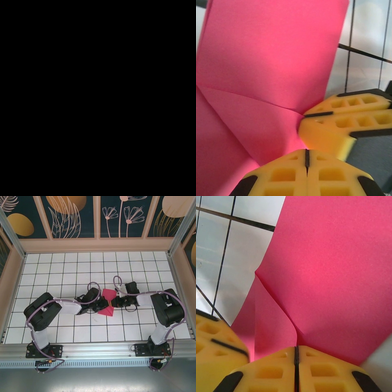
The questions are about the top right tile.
The forward offset of the paper located at (269, 61) from the gripper's fingertips along the gripper's axis is 1.0 inches.
For a straight-on approach to the paper located at (269, 61), shift the end effector 0.9 inches to the left and 2.0 inches up.
